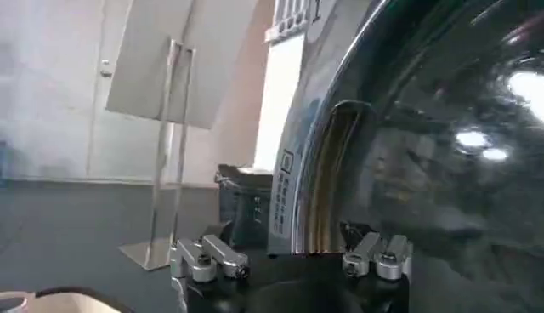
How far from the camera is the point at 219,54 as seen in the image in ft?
4.662

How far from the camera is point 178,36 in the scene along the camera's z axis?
4.081 feet

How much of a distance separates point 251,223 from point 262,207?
102mm

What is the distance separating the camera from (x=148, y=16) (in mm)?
1120

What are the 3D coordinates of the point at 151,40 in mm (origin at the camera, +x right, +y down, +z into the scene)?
(-515, -506, 1164)

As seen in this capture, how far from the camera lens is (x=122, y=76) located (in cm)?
113.3

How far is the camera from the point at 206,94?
4.773 feet

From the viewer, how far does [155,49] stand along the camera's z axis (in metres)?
1.187

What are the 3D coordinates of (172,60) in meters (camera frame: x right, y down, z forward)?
(-0.457, -0.451, 1.250)

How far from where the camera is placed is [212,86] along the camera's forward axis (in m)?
1.461

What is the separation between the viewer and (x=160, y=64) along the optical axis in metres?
1.227

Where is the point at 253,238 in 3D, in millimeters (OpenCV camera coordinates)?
(-120, 422, 1558)

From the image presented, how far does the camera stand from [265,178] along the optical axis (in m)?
1.605
